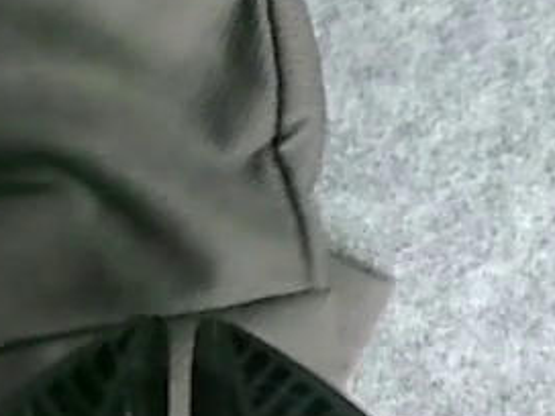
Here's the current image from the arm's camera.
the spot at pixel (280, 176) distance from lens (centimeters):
15.0
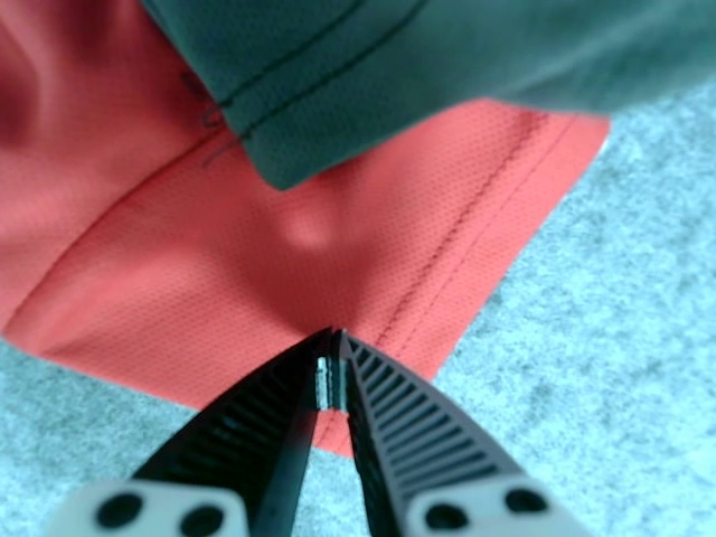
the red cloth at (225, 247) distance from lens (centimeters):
12.1
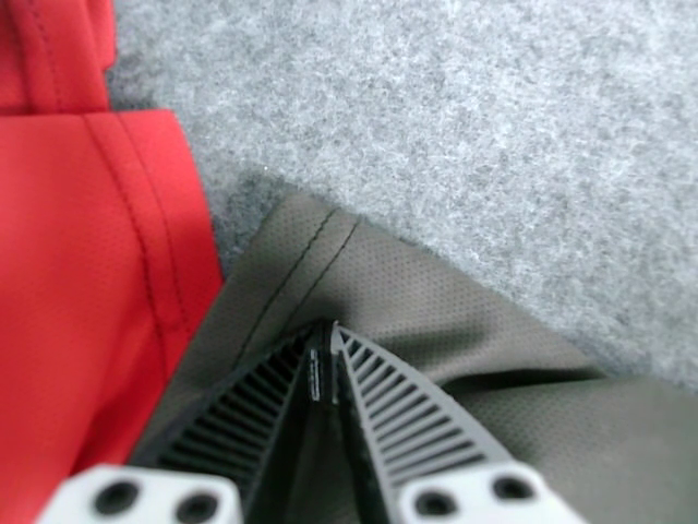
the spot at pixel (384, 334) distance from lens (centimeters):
13.3
